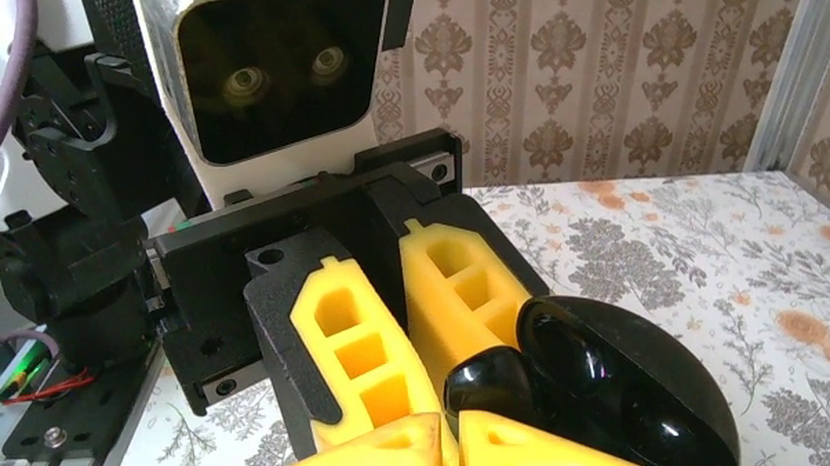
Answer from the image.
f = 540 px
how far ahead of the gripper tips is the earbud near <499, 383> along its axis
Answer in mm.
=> That'd be 12 millimetres.
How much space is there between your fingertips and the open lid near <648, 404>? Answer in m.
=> roughly 0.034 metres
